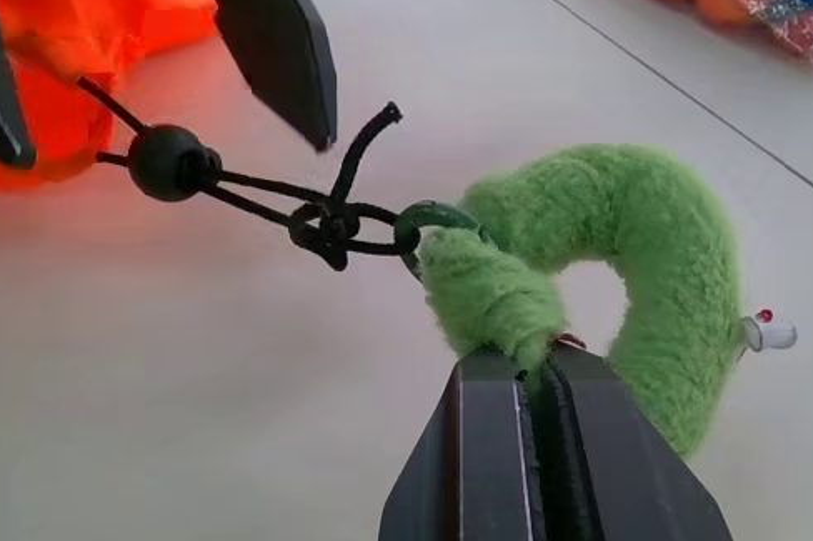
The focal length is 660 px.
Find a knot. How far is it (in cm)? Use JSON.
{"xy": [488, 297], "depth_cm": 9.8}
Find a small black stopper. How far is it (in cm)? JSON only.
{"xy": [170, 163], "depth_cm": 15.8}
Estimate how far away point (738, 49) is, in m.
0.35
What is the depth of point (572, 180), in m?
0.12
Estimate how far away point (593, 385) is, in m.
0.08
